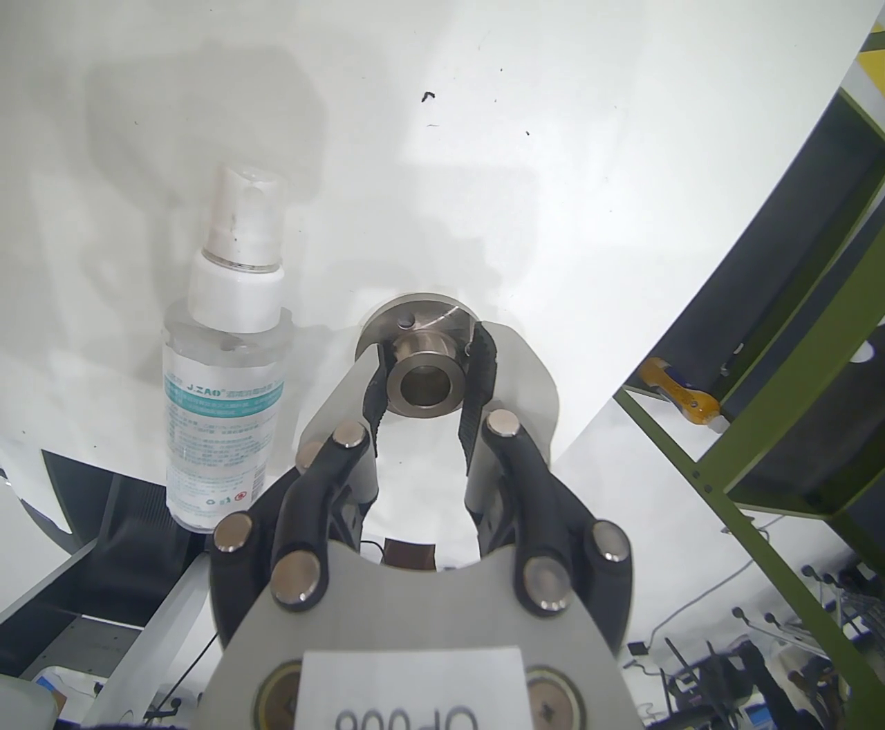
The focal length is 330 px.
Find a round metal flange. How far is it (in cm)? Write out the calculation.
Location: (425, 330)
Edges: (402, 415), (423, 293)
Size in the image = sqrt((423 - 402)**2 + (415 - 293)**2) = 124 px
Actual size ~ 4.6 cm
Depth = focal length * actual size / size in the image = 330 * 4.6 / 124 = 12.2 cm
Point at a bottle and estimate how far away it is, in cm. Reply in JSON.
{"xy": [229, 335], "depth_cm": 10.4}
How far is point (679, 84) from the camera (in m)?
0.097
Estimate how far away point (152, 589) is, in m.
0.553
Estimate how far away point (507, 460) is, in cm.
7.3
